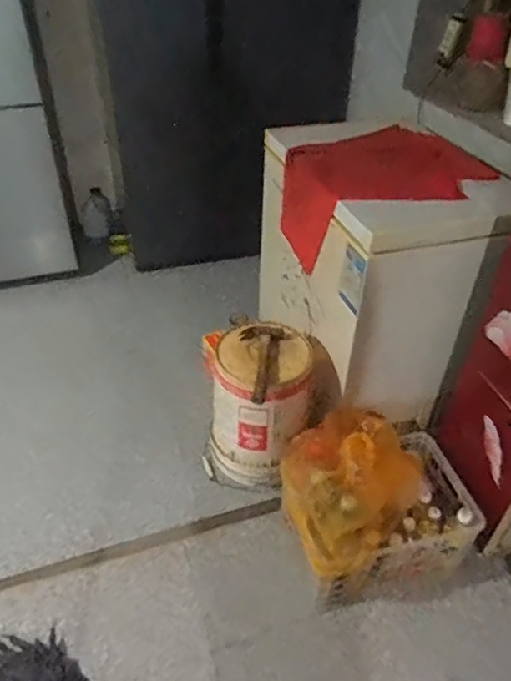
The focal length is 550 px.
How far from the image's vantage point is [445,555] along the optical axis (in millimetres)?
1512

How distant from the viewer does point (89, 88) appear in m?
2.427

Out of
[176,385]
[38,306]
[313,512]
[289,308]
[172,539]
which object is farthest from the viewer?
[38,306]

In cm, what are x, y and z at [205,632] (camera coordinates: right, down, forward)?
(-12.8, 75.2, 140.5)

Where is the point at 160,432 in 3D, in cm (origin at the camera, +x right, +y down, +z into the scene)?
(-32.0, 31.2, 184.3)

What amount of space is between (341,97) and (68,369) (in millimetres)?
1620

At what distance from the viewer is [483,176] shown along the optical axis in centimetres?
150.7

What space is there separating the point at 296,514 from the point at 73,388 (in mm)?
1044

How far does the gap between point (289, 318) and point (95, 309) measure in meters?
0.958

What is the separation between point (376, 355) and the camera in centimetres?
171.5

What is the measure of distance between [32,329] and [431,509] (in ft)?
5.347

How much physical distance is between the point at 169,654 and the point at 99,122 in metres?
2.205

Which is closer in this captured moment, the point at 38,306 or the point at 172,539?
the point at 172,539

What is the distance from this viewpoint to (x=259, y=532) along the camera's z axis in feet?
5.176

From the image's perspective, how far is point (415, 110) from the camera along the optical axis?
1979mm

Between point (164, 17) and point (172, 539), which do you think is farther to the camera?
point (164, 17)

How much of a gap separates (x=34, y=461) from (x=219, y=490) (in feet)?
1.946

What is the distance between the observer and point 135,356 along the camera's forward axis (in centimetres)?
215.3

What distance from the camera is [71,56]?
2325mm

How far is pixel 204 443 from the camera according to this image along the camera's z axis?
174.4 centimetres

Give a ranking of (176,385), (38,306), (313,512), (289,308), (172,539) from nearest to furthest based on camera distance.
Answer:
1. (313,512)
2. (172,539)
3. (289,308)
4. (176,385)
5. (38,306)

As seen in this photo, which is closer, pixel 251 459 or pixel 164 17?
pixel 251 459

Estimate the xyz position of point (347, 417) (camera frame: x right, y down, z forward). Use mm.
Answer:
(257, 215, 1520)
